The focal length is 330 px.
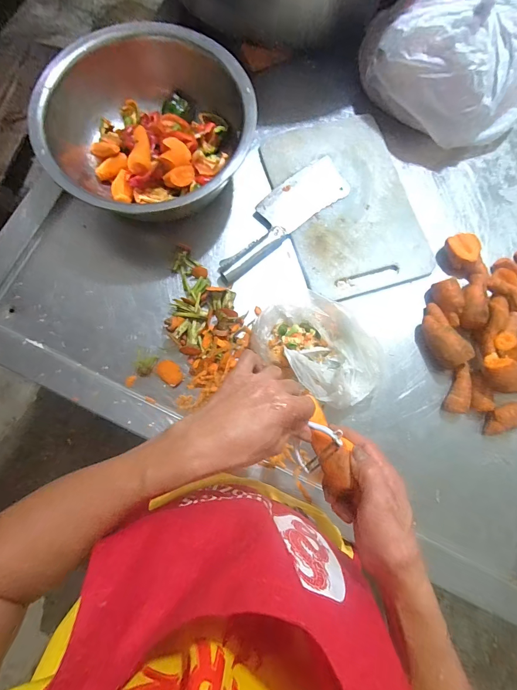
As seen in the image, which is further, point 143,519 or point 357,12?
point 357,12

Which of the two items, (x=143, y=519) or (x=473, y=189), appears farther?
(x=473, y=189)

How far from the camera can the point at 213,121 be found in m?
0.600

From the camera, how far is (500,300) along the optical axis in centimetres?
56.9

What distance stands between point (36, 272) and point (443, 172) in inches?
30.51

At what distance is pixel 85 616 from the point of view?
21.0 centimetres

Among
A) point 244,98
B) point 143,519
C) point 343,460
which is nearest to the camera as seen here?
point 143,519

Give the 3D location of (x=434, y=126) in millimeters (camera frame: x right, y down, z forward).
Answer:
(324, -403, 609)

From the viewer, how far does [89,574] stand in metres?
0.239

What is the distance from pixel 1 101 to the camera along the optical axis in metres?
1.285

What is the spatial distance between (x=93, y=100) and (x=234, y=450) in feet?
2.167

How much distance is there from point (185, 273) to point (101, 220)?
0.186m

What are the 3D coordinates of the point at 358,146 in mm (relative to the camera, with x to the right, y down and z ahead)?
(190, -375, 627)

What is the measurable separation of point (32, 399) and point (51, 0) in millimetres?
1896

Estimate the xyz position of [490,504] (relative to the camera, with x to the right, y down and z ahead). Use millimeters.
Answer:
(377, 259, 537)

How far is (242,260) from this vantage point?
576mm

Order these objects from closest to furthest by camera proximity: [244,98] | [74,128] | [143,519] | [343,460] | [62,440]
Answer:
[143,519]
[343,460]
[244,98]
[74,128]
[62,440]

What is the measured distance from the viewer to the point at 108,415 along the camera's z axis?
1.702 feet

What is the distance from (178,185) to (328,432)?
1.592ft

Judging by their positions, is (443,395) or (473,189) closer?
(443,395)

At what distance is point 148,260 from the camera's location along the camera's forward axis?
2.060 ft

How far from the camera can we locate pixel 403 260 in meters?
0.594

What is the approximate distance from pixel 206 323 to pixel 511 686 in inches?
65.60
